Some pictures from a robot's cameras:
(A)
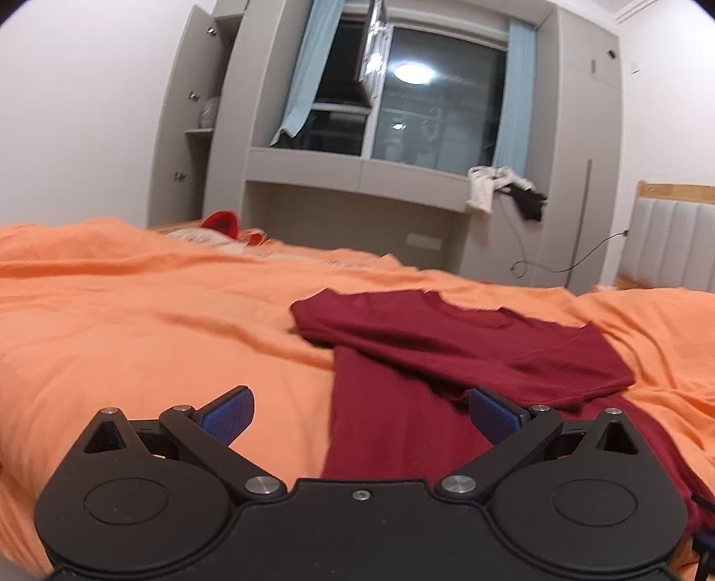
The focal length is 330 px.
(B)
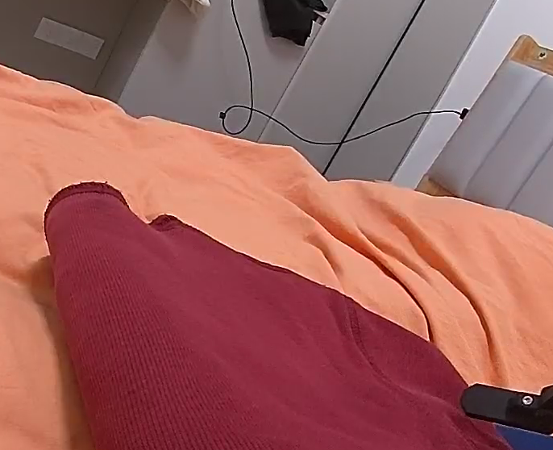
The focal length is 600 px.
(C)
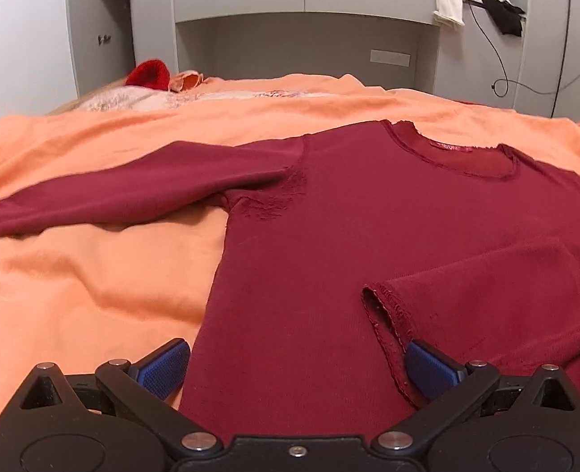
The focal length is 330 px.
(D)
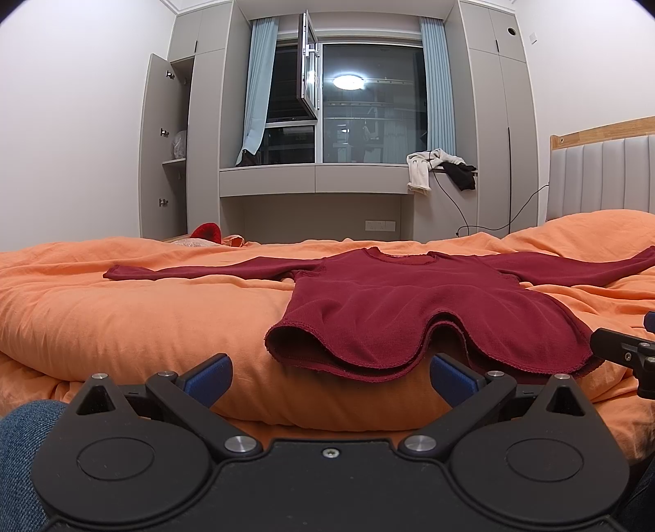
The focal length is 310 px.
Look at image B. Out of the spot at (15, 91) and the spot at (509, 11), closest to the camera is the spot at (15, 91).
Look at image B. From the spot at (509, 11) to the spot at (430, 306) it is 1.94 m.
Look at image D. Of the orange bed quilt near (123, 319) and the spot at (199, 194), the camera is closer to the orange bed quilt near (123, 319).
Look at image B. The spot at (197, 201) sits 0.50 m from the camera.
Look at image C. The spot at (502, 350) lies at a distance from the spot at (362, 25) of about 2.19 m.
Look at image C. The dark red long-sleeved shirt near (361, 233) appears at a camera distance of 0.23 m.
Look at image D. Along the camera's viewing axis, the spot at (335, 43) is 2.32 m out.
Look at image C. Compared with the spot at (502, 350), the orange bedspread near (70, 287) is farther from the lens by 0.04 m.
